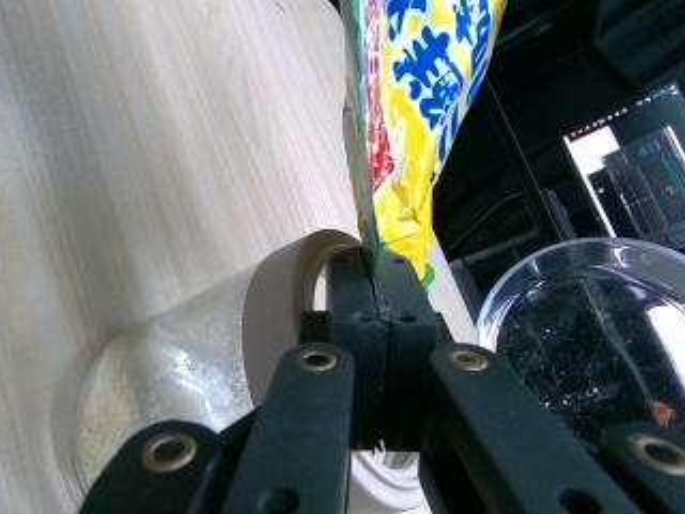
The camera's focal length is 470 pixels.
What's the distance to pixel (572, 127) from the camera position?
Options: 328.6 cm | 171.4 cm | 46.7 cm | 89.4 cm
171.4 cm
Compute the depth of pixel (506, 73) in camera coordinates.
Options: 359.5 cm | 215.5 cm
215.5 cm
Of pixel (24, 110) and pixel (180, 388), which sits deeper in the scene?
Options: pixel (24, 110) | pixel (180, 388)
pixel (24, 110)
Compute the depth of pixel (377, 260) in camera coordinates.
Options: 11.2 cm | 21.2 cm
11.2 cm
